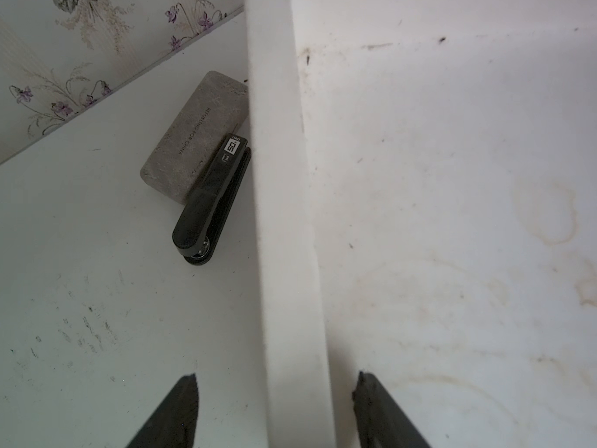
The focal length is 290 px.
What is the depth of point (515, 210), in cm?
11.3
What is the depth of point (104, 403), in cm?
31.9
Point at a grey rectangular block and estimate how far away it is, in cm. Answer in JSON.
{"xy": [214, 112], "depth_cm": 36.3}
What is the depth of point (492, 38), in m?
0.130
